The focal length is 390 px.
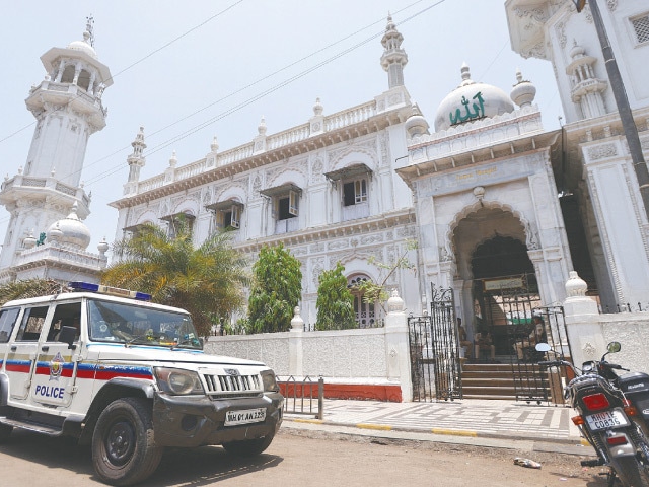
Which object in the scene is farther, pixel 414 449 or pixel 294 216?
pixel 294 216

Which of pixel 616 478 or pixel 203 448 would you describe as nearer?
pixel 616 478

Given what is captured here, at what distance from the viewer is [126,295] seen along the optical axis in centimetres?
482

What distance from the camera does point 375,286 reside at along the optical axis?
43.7ft

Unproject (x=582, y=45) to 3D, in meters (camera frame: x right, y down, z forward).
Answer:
(8.22, -6.34, 12.91)

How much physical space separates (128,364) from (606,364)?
4.45 meters

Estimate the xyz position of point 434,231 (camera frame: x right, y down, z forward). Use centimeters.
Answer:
(337, -36, 1216)

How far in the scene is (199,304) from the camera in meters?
11.0

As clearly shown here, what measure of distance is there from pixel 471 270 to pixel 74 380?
41.6 feet

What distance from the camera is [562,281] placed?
10.5 m

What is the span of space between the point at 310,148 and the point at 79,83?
23622 mm

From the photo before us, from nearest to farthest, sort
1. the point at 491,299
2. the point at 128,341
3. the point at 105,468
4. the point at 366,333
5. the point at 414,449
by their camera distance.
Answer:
1. the point at 105,468
2. the point at 128,341
3. the point at 414,449
4. the point at 366,333
5. the point at 491,299

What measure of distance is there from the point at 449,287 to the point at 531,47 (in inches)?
442

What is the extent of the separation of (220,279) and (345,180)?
766 centimetres

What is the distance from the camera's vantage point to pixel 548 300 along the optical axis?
34.8 feet

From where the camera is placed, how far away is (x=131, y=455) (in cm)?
318

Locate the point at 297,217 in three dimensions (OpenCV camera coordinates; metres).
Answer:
(-1.23, -1.16, 17.30)

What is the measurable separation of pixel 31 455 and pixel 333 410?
5.19 metres

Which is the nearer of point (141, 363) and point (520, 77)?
point (141, 363)

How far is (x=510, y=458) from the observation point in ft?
14.6

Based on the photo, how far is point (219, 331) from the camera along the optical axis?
1393 cm

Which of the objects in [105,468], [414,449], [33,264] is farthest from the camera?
[33,264]

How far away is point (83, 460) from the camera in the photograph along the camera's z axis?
3919mm
